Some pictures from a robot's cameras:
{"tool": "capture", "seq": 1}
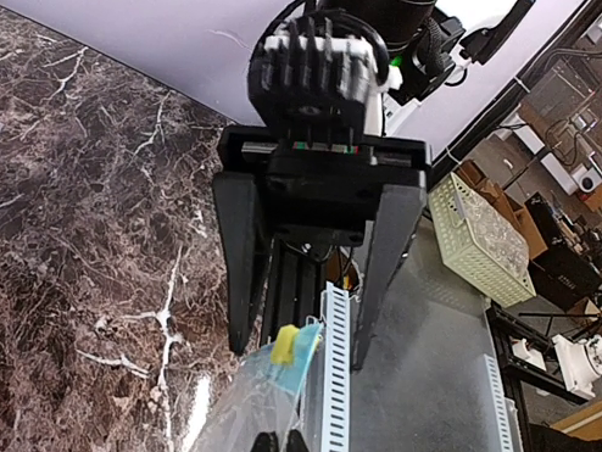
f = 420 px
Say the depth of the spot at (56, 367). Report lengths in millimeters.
Depth: 306 mm.
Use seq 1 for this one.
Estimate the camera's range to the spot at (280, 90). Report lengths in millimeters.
Around 125 mm.
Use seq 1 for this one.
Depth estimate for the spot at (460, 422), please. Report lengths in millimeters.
Close to 556 mm.
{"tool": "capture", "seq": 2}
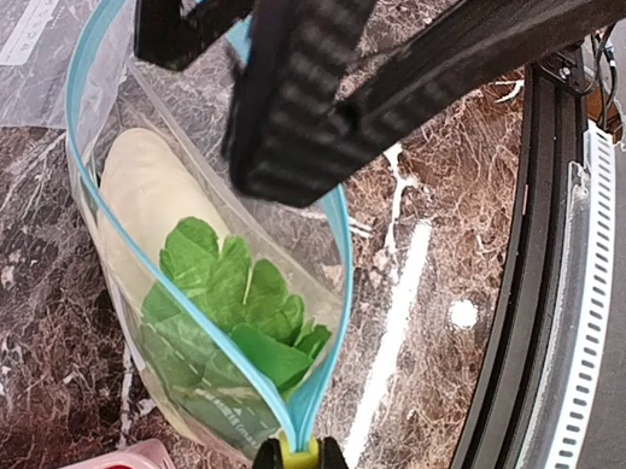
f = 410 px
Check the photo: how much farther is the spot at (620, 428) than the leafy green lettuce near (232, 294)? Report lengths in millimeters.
Just about 145 mm.
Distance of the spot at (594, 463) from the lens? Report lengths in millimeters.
The spot at (594, 463) sits about 261 mm away.
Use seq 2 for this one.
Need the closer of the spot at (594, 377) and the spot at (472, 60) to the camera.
The spot at (472, 60) is closest.
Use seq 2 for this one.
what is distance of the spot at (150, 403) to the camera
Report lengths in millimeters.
It's about 224 mm away.
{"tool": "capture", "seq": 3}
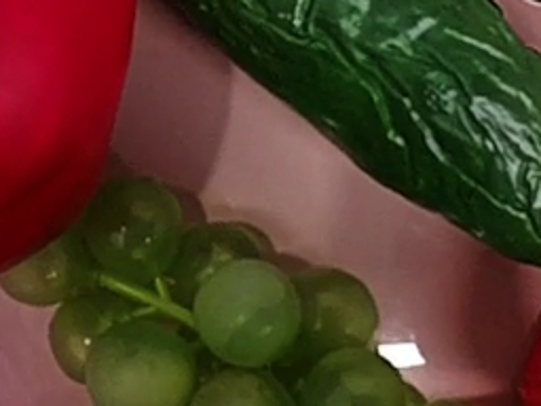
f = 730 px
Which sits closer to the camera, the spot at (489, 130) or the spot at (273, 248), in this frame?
It's the spot at (489, 130).
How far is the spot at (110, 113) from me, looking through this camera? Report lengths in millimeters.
Roughly 95 mm.
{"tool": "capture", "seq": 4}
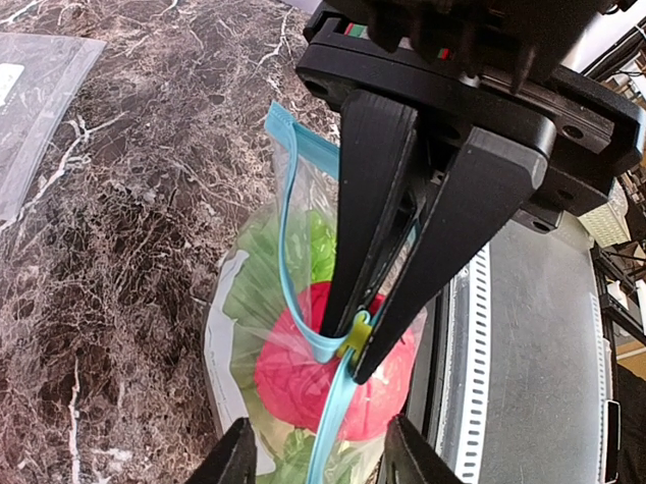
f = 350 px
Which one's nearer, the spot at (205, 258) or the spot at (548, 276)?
Going with the spot at (205, 258).
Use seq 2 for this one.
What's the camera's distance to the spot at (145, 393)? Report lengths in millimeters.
It's 226 mm away.
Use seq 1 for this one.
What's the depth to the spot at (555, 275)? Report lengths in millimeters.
That's 3091 mm.
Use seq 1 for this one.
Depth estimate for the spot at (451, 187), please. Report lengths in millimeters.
About 826 mm.
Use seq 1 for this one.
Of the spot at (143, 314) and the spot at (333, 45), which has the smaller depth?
Looks like the spot at (333, 45).
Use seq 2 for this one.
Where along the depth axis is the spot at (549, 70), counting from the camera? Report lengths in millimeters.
Close to 364 mm.
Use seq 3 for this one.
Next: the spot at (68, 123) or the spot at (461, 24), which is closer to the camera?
The spot at (68, 123) sits closer.
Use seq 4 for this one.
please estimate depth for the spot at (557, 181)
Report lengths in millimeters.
I'd say 86 mm.
